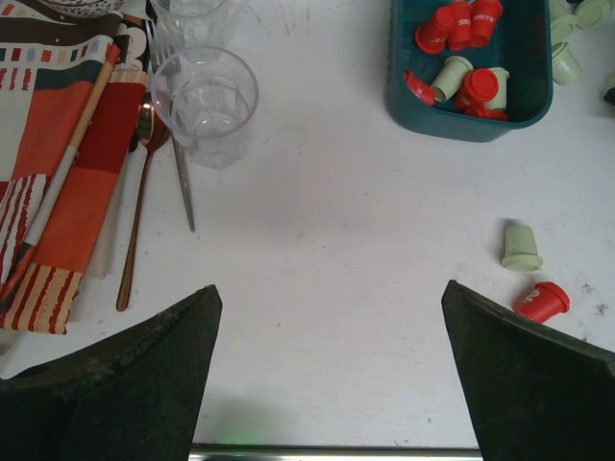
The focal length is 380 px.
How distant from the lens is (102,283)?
1.129ft

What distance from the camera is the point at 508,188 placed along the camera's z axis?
416mm

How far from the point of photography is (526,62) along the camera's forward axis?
1.325 feet

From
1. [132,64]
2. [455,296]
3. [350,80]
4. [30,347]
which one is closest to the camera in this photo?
[455,296]

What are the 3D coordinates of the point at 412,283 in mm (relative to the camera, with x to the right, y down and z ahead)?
(106, 53, 383)

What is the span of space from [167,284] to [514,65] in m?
0.44

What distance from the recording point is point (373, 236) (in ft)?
1.27

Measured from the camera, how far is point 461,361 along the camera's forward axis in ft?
0.39

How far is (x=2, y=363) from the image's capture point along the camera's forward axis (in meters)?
0.32

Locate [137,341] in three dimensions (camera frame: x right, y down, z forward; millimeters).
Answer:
(-41, 26, 90)

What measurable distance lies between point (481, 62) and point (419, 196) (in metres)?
0.19

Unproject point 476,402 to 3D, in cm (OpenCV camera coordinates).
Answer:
(4.9, 5.0, 11.0)

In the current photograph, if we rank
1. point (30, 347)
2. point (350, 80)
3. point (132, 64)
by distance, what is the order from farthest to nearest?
point (350, 80), point (132, 64), point (30, 347)

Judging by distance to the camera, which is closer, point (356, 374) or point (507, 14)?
point (356, 374)

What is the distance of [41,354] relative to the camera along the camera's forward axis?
0.33 metres

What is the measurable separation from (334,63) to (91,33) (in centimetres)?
24.8

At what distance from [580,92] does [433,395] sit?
1.322 ft

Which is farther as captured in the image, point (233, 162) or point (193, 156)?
point (233, 162)

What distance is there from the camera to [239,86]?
0.34 metres

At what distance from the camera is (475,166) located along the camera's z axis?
416mm

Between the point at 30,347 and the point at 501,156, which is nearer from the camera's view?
the point at 30,347

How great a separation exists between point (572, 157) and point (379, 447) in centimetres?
38.7

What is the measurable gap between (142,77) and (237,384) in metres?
0.30
